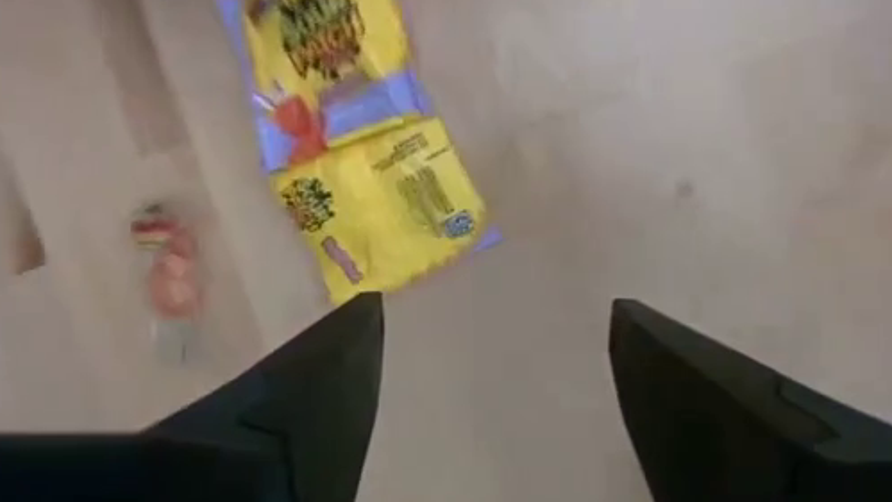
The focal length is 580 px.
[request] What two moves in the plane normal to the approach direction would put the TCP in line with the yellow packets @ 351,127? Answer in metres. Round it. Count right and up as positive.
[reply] [-0.05, +0.01]
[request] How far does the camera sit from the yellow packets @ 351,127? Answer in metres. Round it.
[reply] 0.25
